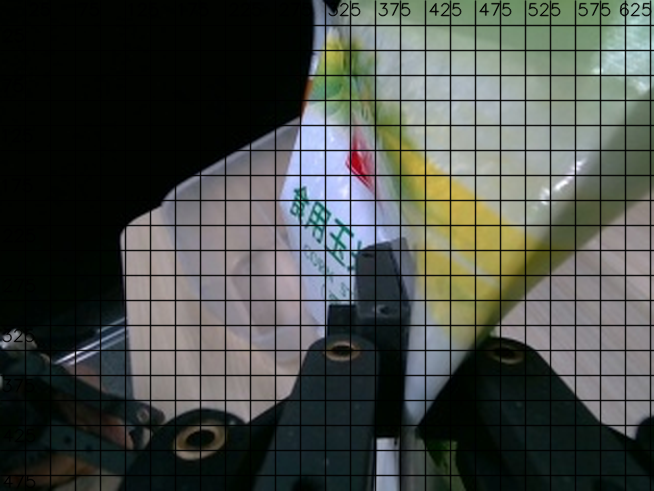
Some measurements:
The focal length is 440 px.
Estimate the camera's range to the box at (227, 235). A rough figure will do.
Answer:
The depth is 39 centimeters.
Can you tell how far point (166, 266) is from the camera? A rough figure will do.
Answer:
Somewhere near 44 centimeters.
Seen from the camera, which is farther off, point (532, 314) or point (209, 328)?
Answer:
Point (209, 328) is deeper.
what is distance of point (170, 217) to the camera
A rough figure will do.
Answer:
Approximately 34 centimeters.
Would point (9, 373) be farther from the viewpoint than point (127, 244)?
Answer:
no
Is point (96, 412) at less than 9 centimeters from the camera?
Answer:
no
